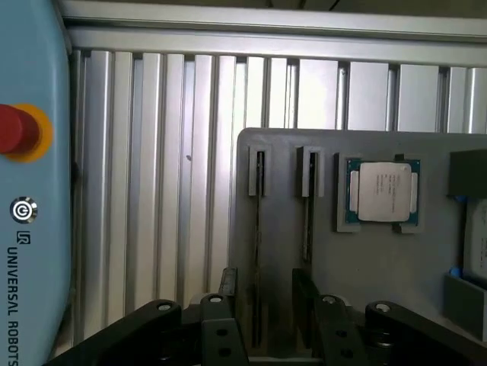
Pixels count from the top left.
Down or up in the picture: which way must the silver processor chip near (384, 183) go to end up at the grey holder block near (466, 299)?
down

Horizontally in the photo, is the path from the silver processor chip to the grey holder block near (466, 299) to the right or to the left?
right

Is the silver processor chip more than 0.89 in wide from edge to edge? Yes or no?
yes

